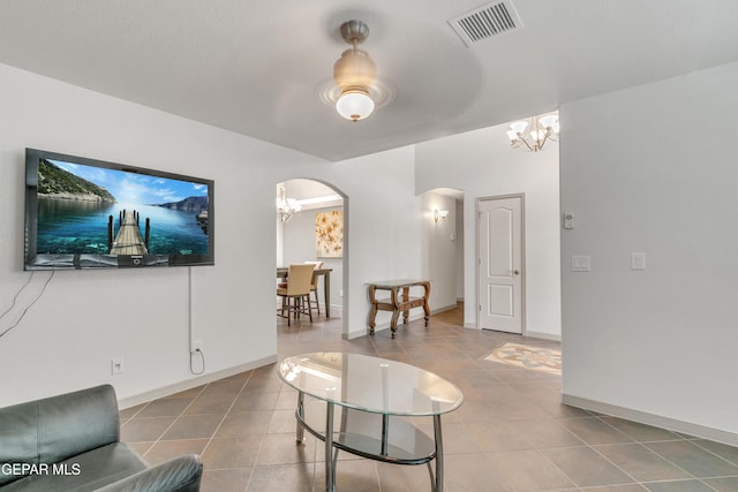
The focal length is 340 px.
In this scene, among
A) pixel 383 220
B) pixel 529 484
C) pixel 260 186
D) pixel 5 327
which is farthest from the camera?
pixel 383 220

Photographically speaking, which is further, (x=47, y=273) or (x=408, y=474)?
(x=47, y=273)

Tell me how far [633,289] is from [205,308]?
11.8 feet

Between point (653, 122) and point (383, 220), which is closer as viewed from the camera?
point (653, 122)

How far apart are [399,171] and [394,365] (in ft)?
13.7

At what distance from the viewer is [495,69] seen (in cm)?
224

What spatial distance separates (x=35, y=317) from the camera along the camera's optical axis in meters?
2.30

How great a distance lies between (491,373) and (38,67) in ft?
14.4

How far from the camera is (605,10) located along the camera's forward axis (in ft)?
5.58

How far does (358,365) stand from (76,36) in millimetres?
2551

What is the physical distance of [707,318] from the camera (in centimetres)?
229

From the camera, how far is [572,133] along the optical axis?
2811 mm

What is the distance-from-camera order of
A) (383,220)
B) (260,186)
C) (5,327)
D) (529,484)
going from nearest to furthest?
(529,484), (5,327), (260,186), (383,220)

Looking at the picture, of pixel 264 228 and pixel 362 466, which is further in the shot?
pixel 264 228

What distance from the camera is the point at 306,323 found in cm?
602

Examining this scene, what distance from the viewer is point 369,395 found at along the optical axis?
1.82 meters

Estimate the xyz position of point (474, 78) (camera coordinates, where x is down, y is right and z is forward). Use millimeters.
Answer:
(-1151, 727, 2354)

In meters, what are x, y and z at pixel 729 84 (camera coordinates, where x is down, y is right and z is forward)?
(-1.06, 2.37, 2.25)

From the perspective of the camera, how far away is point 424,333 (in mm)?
5195

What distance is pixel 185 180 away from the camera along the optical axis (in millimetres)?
2996

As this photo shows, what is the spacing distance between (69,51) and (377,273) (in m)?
4.20

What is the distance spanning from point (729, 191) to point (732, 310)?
78 centimetres

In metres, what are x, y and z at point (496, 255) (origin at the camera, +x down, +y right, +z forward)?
(0.14, 1.98, 5.32)
